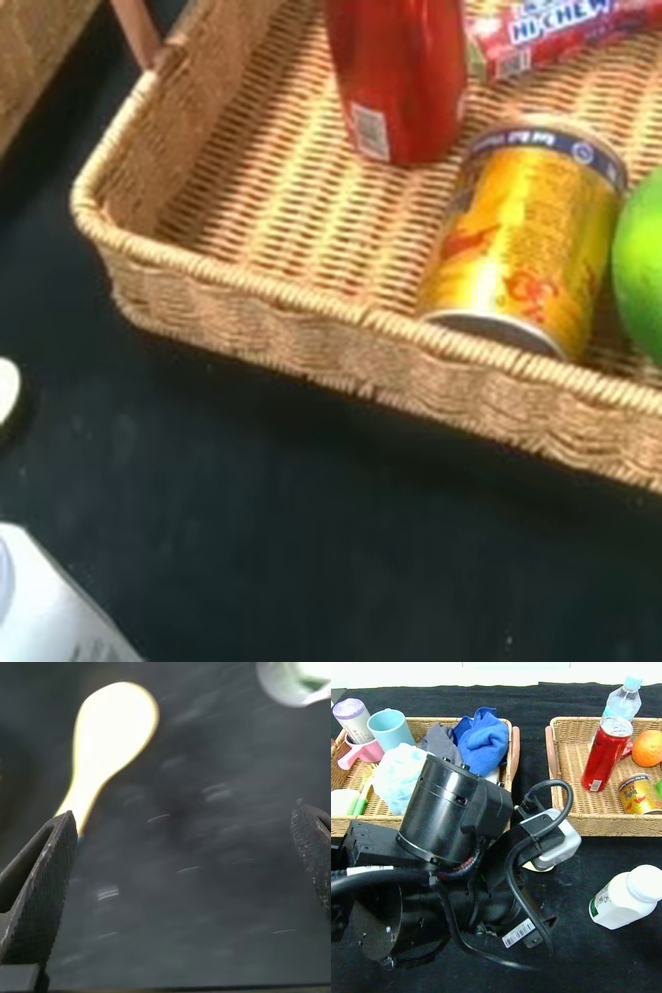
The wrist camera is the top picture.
1. Give the depth of the bottle at [7, 641] relative to the camera.
25.8 centimetres
2. which is nearer, the surface at [400, 453] or the surface at [623, 76]
The surface at [400, 453]
3. Order the surface at [485, 346] and the surface at [120, 1] by distance to the camera: which is closest?
The surface at [485, 346]
4. distance the surface at [400, 453] and the bottle at [7, 641]
18.9 centimetres
